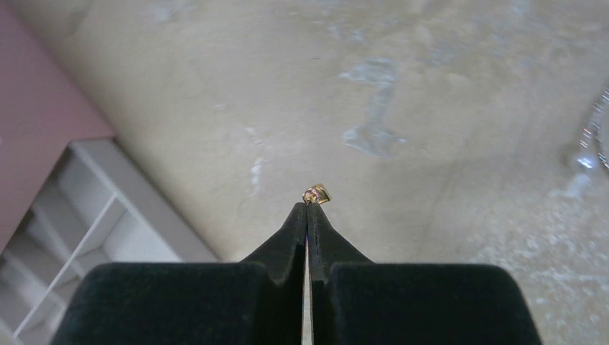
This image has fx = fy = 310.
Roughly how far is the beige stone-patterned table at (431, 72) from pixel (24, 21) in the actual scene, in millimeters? approx. 324 millimeters
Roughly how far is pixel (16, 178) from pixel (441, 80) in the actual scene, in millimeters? approx. 278 millimeters
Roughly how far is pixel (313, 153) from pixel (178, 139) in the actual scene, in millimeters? approx. 106 millimeters
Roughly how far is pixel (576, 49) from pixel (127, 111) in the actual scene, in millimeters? approx. 289 millimeters
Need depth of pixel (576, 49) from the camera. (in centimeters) approx. 15.3 centimeters
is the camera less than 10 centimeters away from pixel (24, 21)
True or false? false
